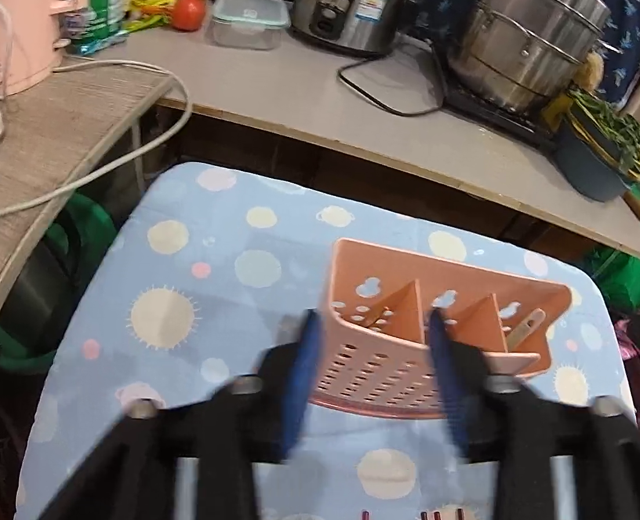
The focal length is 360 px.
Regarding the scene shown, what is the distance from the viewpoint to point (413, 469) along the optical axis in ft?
0.85

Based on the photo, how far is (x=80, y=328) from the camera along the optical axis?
271 mm

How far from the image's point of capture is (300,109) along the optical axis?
481 millimetres

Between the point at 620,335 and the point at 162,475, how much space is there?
3.577 ft

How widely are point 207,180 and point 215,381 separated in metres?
0.24

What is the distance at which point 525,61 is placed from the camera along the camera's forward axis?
1.589ft

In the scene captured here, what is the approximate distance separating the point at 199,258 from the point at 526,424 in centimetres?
33.4

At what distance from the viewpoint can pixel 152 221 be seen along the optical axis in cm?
36.1

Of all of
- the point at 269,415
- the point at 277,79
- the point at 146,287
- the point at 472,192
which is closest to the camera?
the point at 269,415

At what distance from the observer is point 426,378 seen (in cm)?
21.5

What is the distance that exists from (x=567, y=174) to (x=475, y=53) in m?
0.32

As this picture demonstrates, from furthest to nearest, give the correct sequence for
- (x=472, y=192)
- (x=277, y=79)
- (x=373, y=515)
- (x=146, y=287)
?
(x=277, y=79) → (x=472, y=192) → (x=146, y=287) → (x=373, y=515)

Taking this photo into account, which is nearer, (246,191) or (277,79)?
(246,191)

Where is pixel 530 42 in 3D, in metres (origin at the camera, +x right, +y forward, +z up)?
(0.355, 0.452, 0.375)

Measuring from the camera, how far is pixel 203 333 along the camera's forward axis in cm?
30.3

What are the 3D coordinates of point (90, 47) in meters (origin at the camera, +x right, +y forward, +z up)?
(-0.416, 0.438, 0.341)

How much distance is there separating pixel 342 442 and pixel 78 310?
0.27 meters

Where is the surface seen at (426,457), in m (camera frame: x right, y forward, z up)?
(0.085, 0.268, -0.176)

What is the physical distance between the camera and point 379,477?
0.25m

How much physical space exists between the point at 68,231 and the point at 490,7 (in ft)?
2.71

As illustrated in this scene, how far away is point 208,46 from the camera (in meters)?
0.55

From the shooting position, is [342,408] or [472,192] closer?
[342,408]

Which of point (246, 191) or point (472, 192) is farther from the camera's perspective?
point (472, 192)
